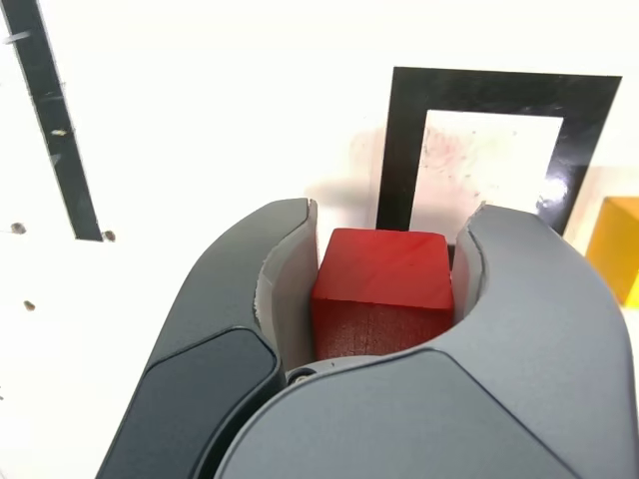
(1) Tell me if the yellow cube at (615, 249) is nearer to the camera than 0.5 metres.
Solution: Yep.
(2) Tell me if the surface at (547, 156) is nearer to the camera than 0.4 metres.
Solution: Yep.
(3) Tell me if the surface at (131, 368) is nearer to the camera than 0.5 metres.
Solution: Yep.
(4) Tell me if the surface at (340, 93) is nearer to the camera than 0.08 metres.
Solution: Nope.
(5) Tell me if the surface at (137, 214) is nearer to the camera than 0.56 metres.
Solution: Yep.
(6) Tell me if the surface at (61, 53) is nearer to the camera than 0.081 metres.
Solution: Nope.
